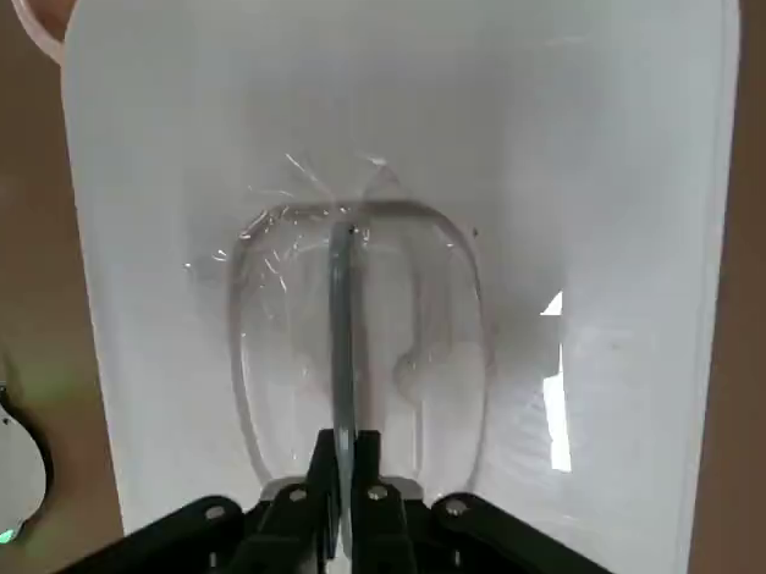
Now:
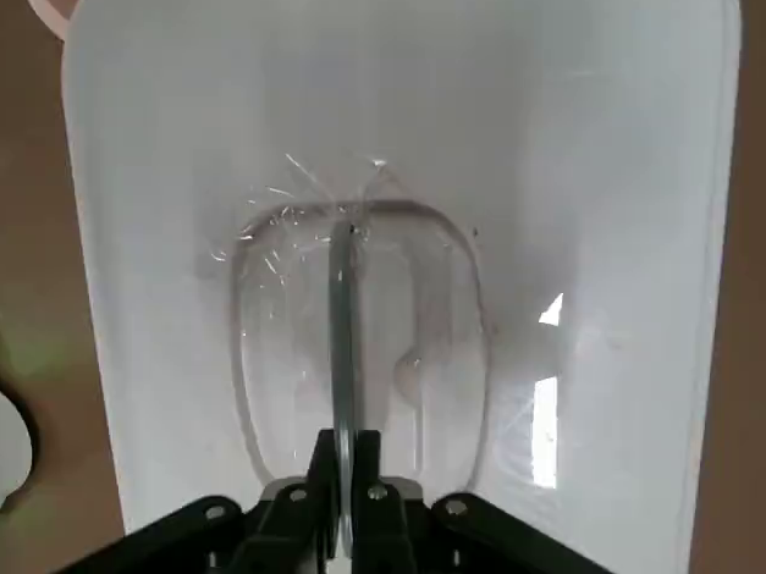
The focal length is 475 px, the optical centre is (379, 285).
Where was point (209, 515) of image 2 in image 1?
on the gripper
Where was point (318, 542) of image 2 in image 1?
on the gripper
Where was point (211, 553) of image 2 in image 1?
on the gripper
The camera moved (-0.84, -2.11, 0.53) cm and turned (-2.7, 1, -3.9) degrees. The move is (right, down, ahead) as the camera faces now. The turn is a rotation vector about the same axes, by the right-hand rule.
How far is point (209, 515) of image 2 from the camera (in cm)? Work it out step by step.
In image 1: it moves with the camera, so can't triangulate
Estimated depth ≈ 10.1 cm
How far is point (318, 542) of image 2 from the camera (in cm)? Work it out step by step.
In image 1: it moves with the camera, so can't triangulate
Estimated depth ≈ 10.8 cm
